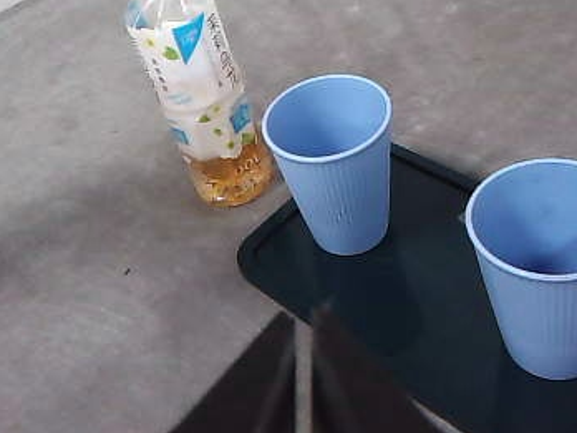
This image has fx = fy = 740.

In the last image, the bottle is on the left.
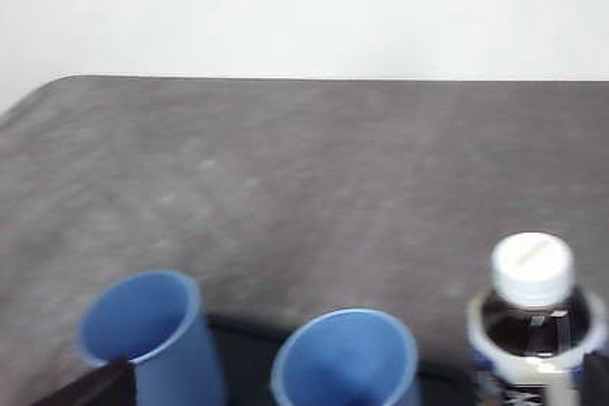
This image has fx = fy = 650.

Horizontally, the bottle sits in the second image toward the right.
